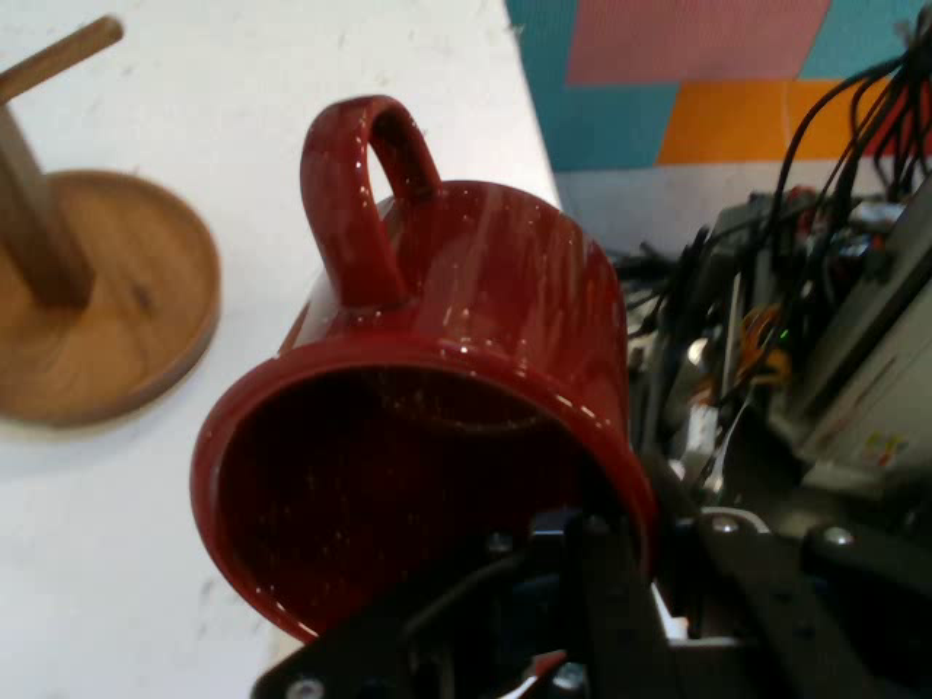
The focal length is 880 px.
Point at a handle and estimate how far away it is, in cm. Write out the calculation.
Position in the image: (357, 254)
Edges: (339, 104), (408, 294)
Size in pixels = √((408 − 339)² + (294 − 104)²) = 202 px
Physical size ≈ 3.4 cm
Depth = focal length × physical size ÷ size in pixels = 880 × 3.4 ÷ 202 = 14.8 cm
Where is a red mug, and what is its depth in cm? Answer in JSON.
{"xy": [441, 393], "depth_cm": 23.1}
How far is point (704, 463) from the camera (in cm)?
70.9
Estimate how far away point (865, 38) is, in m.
1.128
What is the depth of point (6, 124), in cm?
36.2
